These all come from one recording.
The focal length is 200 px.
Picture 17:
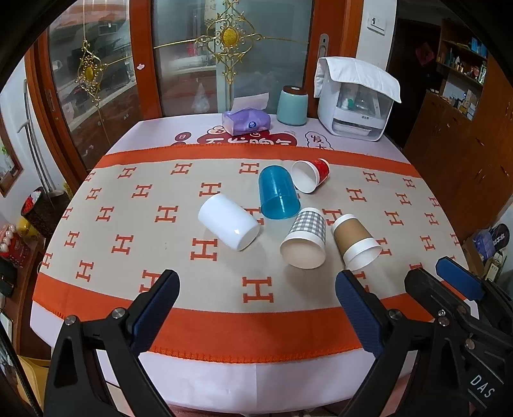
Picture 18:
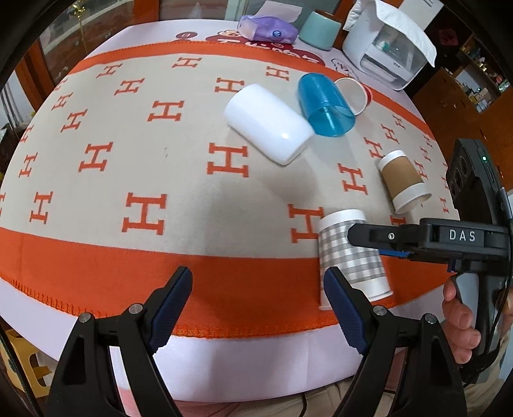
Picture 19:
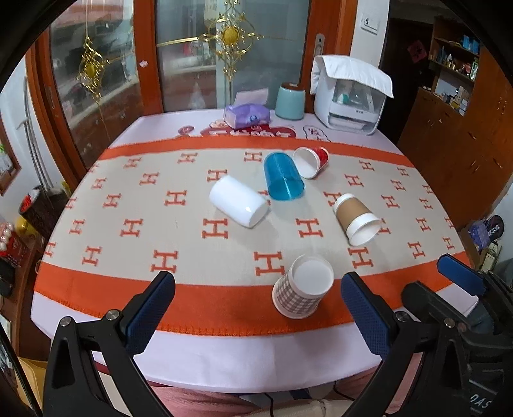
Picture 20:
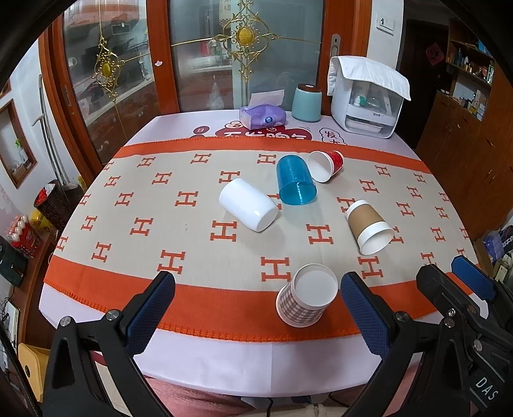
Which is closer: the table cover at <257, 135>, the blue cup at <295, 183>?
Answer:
Should be the blue cup.
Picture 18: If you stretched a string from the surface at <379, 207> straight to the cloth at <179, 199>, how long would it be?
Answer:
Roughly 10.5 inches in a straight line.
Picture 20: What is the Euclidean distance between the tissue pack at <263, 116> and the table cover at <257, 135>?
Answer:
Estimated: 2.9 inches.
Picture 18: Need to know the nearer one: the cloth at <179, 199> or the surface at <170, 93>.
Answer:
the cloth at <179, 199>
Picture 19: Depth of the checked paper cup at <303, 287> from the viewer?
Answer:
Somewhere near 8.1 inches.
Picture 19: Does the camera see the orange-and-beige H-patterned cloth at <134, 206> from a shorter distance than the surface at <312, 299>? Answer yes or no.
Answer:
no
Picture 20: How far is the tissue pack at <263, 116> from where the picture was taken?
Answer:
That's 22.9 inches.
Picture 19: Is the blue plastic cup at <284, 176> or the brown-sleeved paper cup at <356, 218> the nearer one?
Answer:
the brown-sleeved paper cup
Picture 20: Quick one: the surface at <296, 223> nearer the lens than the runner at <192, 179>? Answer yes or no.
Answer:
yes
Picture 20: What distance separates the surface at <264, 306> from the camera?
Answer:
It's 10.4 inches away.
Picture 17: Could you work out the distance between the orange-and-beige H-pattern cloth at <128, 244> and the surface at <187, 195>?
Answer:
They're about 6.5 inches apart.
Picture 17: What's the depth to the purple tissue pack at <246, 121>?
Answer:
Its depth is about 22.2 inches.
